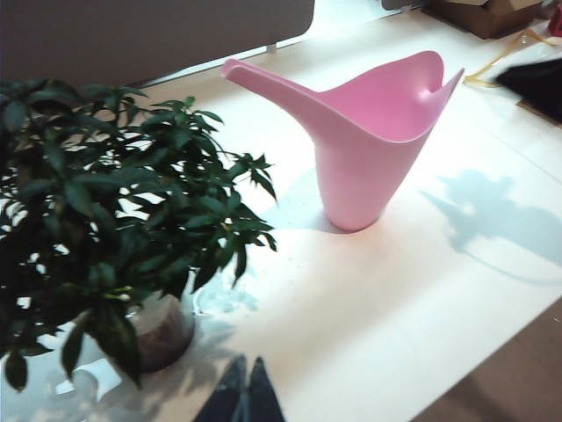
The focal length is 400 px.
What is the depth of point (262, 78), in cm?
33.0
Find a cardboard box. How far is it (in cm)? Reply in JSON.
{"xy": [493, 13], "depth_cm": 91.8}
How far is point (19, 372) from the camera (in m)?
0.23
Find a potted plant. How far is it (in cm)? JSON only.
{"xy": [113, 211], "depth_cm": 21.6}
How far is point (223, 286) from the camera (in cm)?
51.7
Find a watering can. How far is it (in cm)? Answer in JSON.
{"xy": [359, 167], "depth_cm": 45.7}
